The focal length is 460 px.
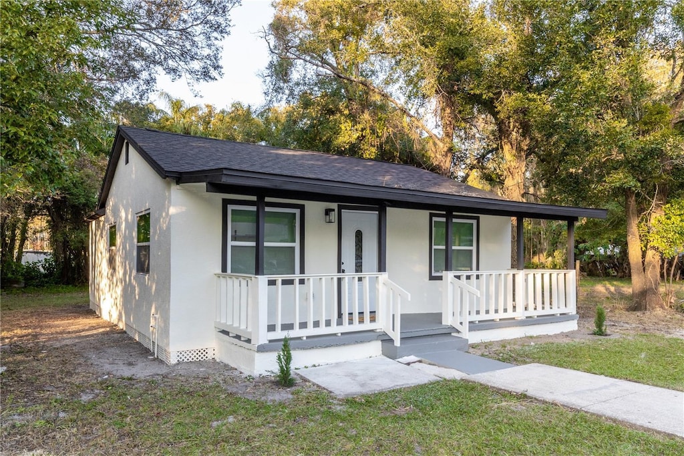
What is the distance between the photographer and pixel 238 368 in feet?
19.6

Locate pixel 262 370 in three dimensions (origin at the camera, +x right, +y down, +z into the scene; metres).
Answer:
(-0.98, 1.74, 5.67)

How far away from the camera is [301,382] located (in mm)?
5336

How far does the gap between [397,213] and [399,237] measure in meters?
0.44

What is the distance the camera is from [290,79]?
53.9 ft

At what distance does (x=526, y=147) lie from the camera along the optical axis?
13.2 m

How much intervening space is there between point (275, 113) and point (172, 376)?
47.0 ft

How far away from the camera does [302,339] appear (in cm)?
601

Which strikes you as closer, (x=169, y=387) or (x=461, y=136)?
(x=169, y=387)

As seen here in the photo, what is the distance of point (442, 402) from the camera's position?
4.53 metres

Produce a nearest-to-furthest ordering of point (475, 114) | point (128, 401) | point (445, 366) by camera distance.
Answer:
point (128, 401), point (445, 366), point (475, 114)

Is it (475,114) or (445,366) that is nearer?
(445,366)

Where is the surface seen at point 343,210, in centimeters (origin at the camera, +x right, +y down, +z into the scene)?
(3, -31, 800)

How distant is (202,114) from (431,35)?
14.9m

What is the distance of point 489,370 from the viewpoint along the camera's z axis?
5.77 metres

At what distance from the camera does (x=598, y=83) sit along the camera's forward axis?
9.83 meters

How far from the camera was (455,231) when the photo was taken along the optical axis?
9.31 metres

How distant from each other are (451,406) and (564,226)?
572 inches

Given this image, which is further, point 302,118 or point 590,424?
point 302,118

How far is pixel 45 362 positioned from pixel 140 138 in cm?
375

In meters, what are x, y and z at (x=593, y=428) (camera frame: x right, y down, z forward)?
(2.10, 1.67, 3.88)

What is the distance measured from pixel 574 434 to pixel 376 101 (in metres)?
13.0

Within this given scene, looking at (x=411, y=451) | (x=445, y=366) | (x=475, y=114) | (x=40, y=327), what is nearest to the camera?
(x=411, y=451)
